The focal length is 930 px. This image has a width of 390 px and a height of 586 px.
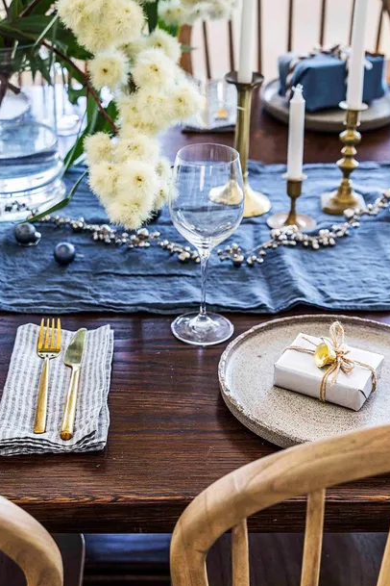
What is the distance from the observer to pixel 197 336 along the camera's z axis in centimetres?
105

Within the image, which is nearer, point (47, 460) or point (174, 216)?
point (47, 460)

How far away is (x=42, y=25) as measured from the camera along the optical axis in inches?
43.7

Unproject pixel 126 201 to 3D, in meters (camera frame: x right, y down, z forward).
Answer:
(-0.07, -0.10, 0.98)

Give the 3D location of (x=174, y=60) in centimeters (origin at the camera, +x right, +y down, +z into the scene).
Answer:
(-3, -28, 112)

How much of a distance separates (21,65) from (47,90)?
79 millimetres

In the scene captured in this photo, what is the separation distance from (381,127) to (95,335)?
790mm

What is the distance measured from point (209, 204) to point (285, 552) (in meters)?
0.43

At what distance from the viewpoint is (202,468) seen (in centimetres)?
86

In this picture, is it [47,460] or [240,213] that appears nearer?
[47,460]

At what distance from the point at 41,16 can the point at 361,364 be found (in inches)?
22.2

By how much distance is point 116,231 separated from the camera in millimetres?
1282

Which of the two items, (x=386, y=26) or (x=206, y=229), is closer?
(x=206, y=229)

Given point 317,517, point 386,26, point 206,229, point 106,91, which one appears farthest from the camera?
point 386,26

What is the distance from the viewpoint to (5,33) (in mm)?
1127

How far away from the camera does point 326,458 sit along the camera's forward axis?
1.99 ft

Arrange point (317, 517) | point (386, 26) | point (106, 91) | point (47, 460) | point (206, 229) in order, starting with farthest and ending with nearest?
point (386, 26), point (106, 91), point (206, 229), point (47, 460), point (317, 517)

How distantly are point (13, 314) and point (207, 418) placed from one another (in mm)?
303

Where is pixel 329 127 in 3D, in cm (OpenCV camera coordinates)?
(23, -28, 156)

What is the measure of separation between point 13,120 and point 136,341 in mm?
389

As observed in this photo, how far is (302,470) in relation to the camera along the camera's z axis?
2.01 ft

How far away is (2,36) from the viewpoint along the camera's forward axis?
1.14 m

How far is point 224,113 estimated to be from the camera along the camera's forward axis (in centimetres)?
161
